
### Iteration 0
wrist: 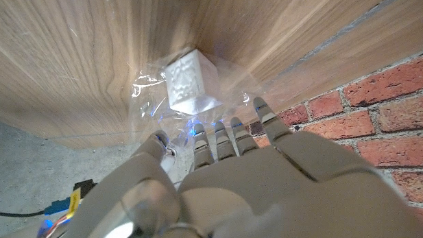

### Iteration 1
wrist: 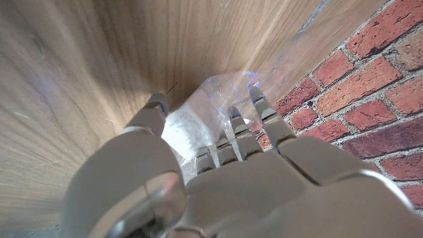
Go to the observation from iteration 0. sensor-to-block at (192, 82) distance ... 167 mm
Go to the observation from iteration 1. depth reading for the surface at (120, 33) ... 66 mm
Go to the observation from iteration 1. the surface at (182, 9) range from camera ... 71 mm
